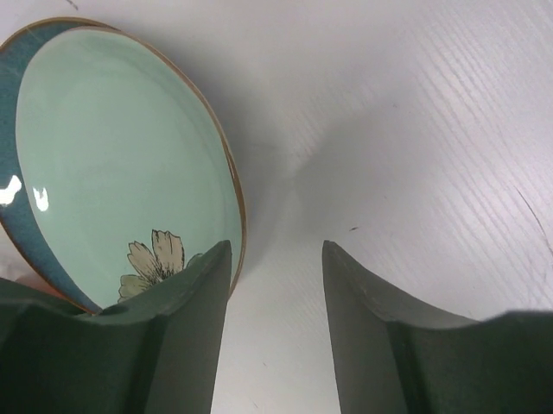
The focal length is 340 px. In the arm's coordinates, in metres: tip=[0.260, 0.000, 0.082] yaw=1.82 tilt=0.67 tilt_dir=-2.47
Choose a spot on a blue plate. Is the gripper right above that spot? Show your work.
Blue plate: pixel (10, 103)
Going straight down, the gripper lands at: (311, 209)
Gap right in the picture ≈ -0.212 m
Gap up in the picture ≈ 0.067 m
Picture right, in the arm's axes = (cos(yaw), sin(yaw)) = (cos(1.82), sin(1.82)) = (-0.247, 0.969)
Picture up, in the arm's axes = (-sin(yaw), cos(yaw)) = (-0.969, -0.247)
Move = gap right · picture right + gap up · picture up = -0.212 · (-0.247, 0.969) + 0.067 · (-0.969, -0.247) = (-0.013, -0.222) m
New position = tip + move = (0.260, 0.000) + (-0.013, -0.222) = (0.247, -0.222) m
Distance to move = √((-0.013)² + (-0.222)²) = 0.222 m
Lined up (within 0.02 m)? 0.222 ≥ 0.02, so no
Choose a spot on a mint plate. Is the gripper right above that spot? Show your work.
Mint plate: pixel (121, 164)
Going straight down, the gripper lands at: (311, 209)
Gap right in the picture ≈ -0.134 m
Gap up in the picture ≈ 0.025 m
Picture right, in the arm's axes = (cos(yaw), sin(yaw)) = (cos(1.82), sin(1.82)) = (-0.247, 0.969)
Picture up, in the arm's axes = (-sin(yaw), cos(yaw)) = (-0.969, -0.247)
Move = gap right · picture right + gap up · picture up = -0.134 · (-0.247, 0.969) + 0.025 · (-0.969, -0.247) = (0.009, -0.136) m
New position = tip + move = (0.260, 0.000) + (0.009, -0.136) = (0.269, -0.136) m
Distance to move = √(0.009² + (-0.136)²) = 0.136 m
Lined up (within 0.02 m)? 0.136 ≥ 0.02, so no
